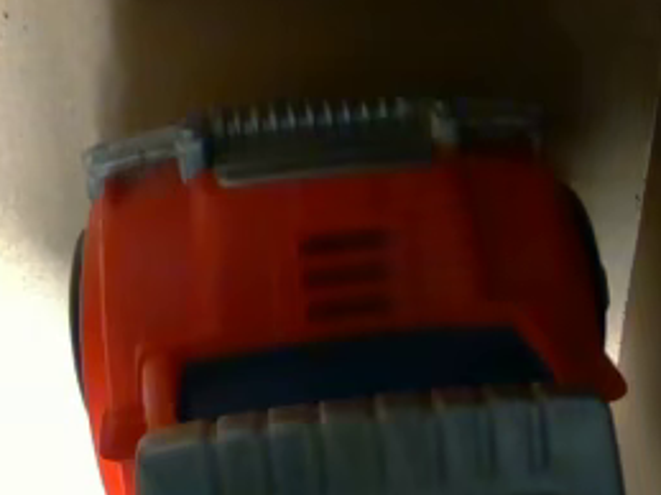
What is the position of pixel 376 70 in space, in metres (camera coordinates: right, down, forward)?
(0.007, -0.026, 0.123)

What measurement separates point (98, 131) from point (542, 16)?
6.7cm

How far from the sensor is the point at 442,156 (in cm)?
8.5

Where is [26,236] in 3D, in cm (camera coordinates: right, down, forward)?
(-4.7, -0.2, 12.6)

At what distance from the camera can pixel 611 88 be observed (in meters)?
0.125

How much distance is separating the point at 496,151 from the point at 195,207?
0.107ft

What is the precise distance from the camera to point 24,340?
0.429ft

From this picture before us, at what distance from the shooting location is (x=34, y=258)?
127 mm

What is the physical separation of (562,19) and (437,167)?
2.02 inches

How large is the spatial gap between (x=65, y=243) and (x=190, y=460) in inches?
2.80

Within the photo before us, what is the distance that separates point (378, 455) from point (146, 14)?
0.080 metres

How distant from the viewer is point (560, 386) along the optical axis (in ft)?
0.223

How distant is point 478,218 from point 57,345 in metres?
0.078

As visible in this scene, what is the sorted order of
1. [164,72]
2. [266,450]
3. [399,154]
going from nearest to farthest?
[266,450]
[399,154]
[164,72]

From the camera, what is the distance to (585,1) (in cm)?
12.2

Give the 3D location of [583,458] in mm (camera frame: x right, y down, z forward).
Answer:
(20, 17, 66)

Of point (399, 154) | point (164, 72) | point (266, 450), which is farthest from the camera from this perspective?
point (164, 72)

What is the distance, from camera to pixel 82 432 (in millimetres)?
135

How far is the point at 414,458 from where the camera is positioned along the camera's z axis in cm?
6.5

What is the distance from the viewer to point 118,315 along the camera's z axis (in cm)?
7.9

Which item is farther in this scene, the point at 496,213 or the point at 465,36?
the point at 465,36

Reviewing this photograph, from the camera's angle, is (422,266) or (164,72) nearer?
(422,266)

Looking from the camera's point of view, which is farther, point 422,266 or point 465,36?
point 465,36
